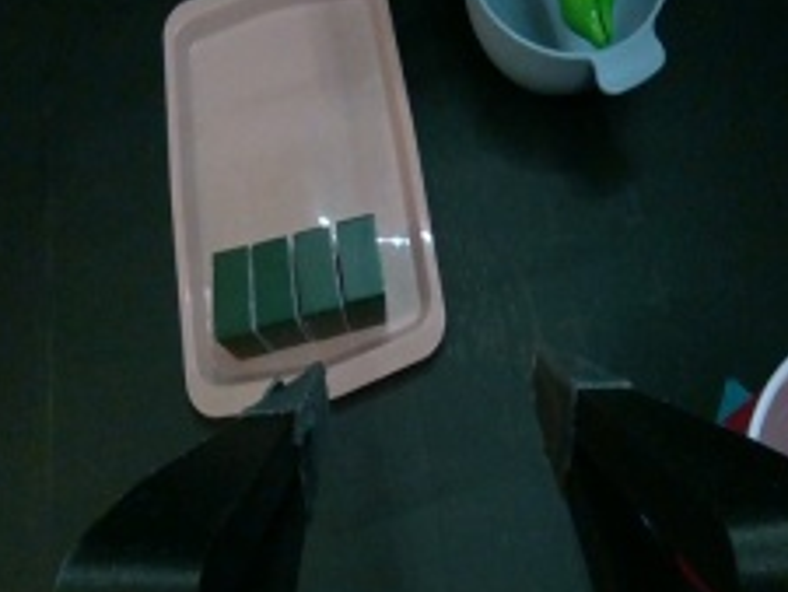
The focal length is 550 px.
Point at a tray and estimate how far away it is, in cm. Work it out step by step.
Location: (264, 82)
Edges: (172, 212), (421, 177)
Apparent size = √((421 − 172)² + (212 − 177)²) = 251 px
Real size ≈ 15.3 cm
Distance from the camera = focal length × real size / apparent size = 550 × 15.3 / 251 = 33.5 cm
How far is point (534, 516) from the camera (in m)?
0.296
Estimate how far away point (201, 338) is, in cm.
31.8
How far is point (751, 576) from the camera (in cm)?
7.1
